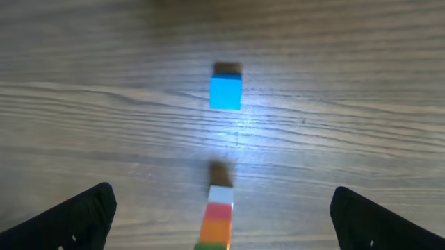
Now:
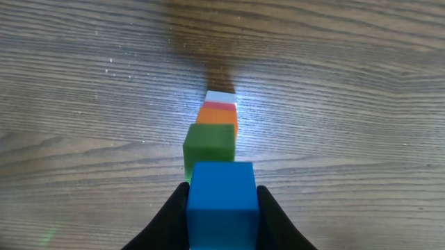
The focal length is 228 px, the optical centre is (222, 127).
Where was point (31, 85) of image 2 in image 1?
[82, 177]
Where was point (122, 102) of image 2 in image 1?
[147, 189]
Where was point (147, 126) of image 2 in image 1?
[165, 206]
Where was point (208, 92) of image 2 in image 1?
[211, 189]
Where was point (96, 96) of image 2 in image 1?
[128, 185]
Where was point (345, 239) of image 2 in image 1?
out of view
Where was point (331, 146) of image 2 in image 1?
[315, 225]
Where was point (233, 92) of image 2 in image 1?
[231, 184]
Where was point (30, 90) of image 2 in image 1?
[80, 180]
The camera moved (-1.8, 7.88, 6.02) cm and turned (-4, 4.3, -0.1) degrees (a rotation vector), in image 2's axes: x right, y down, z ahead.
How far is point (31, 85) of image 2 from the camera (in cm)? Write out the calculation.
Match in image 1: (82, 177)
Lens distortion: small
Without the rotation = (82, 177) rotated by (4, -4.3, 0.1) degrees = (59, 162)
Shift in y = 162 − 85 = 77 px
Pixels from centre = 162 − 127 = 35 px
Depth = (focal length × move down − pixels from centre × move ahead) / shift = (228 × 7.88 − 35 × 6.02) / 77 = (1796.64 − 210.7) / 77 = 1585.94 / 77 = 20.6 cm
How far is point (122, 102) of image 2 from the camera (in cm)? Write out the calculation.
Match in image 1: (147, 189)
Lens distortion: small
Without the rotation = (147, 189) rotated by (4, -4.3, 0.1) degrees = (129, 174)
Shift in y = 174 − 102 = 72 px
Pixels from centre = 174 − 127 = 47 px
Depth = (focal length × move down − pixels from centre × move ahead) / shift = (228 × 7.88 − 47 × 6.02) / 72 = (1796.64 − 282.94) / 72 = 1513.7 / 72 = 21.0 cm
